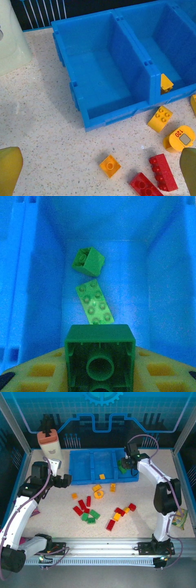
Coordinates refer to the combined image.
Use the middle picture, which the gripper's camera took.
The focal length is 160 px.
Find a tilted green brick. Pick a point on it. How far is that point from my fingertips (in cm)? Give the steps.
Where the fingertips would meet: at (100, 354), depth ≈ 9.3 cm
Tilted green brick: at (88, 261), depth ≈ 21.9 cm
Forward = object depth − fingertip depth = 21.9 − 9.3 = 12.6 cm
Right of the fingertips ≈ -1.4 cm
Down from the fingertips ≈ -8.1 cm
Straight-line distance = √(forward² + right² + down²) = √(12.6² + (-1.4)² + (-8.1)²) = 15.0 cm
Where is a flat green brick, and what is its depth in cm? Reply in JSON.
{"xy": [94, 303], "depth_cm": 21.4}
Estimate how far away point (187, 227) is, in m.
0.140
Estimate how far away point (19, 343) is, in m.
0.118
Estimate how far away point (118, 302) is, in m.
0.232
